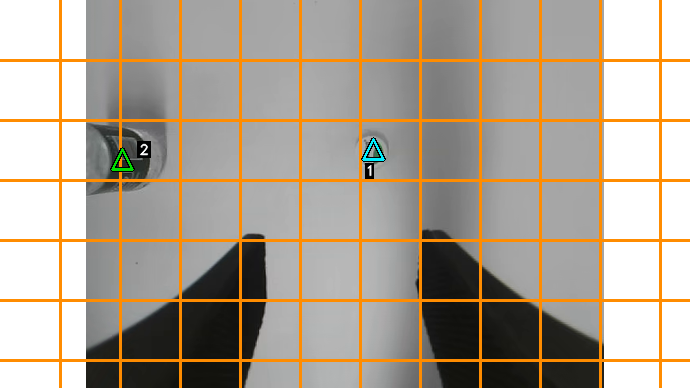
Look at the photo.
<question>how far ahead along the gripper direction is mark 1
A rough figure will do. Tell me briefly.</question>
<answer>Something like 24 centimeters.</answer>
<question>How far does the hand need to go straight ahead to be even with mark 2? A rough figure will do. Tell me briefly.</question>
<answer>21 centimeters in the pointing direction.</answer>
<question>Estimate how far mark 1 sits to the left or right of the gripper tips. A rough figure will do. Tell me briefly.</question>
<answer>Estimate: 3 centimeters right.</answer>
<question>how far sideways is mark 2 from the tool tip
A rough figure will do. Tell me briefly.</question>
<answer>Close to 18 centimeters left.</answer>
